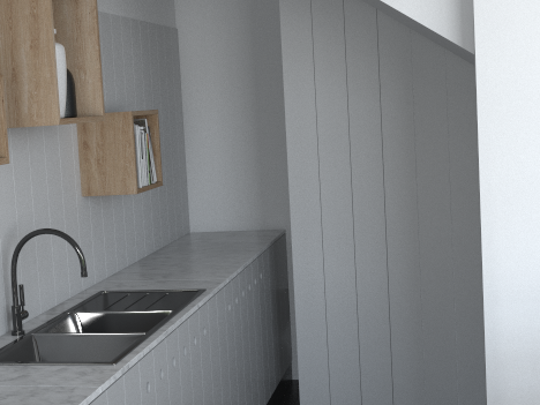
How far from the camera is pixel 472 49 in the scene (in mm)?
3783

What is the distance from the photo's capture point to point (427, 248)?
493 cm

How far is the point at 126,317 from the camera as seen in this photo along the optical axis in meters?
3.75

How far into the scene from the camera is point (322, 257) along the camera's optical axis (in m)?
5.02

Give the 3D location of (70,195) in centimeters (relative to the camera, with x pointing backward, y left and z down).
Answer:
(-412, 81, -3)

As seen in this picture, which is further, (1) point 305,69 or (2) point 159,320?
(1) point 305,69

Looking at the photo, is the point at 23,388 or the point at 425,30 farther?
the point at 425,30

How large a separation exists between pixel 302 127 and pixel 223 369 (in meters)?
1.35

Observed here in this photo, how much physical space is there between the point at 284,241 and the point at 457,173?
132cm

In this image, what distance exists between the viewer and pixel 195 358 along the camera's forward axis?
3.76 meters

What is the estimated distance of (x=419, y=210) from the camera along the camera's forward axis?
4915 millimetres

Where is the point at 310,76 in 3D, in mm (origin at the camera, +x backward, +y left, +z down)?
(-4933, -191, -603)

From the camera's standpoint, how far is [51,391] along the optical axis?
106 inches

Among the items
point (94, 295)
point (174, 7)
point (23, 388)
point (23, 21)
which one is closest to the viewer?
point (23, 388)

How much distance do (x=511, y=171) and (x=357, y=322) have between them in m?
1.60

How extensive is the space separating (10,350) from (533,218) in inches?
72.7

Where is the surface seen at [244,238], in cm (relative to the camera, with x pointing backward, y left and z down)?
(-562, 15, 20)

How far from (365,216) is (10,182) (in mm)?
1975

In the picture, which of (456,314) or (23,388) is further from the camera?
(456,314)

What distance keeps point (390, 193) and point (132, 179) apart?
136 centimetres

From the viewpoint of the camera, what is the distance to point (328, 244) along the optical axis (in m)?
5.00

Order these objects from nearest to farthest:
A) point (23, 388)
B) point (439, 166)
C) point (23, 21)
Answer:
point (23, 388) < point (23, 21) < point (439, 166)

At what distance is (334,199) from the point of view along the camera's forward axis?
16.3 feet
